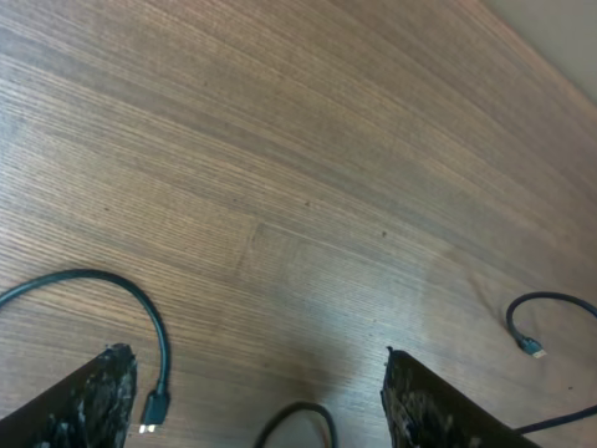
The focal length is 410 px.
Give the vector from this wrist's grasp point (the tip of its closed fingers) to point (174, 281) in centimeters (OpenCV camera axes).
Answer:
(-7.7, 0.6, 17.7)

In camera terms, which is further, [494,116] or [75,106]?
[494,116]

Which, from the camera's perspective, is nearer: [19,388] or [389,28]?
[19,388]

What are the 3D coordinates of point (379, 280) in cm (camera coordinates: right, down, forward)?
(6.9, 4.9, 35.5)

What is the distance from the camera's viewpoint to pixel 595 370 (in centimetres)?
51.1

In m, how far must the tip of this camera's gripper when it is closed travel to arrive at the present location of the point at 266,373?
0.227

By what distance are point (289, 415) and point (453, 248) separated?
0.214m

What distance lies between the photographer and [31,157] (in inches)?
9.04

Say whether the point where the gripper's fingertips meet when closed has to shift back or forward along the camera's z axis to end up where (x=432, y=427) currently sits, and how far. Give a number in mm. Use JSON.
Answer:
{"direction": "back", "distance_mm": 21}

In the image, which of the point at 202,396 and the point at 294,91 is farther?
the point at 294,91

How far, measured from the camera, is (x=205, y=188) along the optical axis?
0.921 ft

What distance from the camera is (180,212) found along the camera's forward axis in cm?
27.3

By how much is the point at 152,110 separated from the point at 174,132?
0.80 inches

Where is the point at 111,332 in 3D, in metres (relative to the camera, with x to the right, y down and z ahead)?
(-0.122, 0.071, 0.253)

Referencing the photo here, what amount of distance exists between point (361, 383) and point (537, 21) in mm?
385

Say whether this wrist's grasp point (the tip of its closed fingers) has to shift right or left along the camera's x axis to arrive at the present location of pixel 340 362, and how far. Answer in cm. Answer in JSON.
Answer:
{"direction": "right", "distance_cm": 4.3}

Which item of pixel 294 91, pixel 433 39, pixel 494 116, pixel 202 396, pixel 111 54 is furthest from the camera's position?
pixel 494 116

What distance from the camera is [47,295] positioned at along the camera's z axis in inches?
9.25

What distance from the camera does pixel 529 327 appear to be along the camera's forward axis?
17.74 inches

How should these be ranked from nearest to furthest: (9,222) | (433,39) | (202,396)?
1. (9,222)
2. (202,396)
3. (433,39)

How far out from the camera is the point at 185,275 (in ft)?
0.903

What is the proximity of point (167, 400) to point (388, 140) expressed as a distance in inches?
10.63

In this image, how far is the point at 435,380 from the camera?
0.078 m

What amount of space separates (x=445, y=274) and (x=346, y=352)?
0.126 meters

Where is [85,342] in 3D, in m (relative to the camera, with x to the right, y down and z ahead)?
(-0.136, 0.076, 0.245)

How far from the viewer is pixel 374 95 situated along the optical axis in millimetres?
347

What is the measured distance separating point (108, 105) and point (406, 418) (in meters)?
0.248
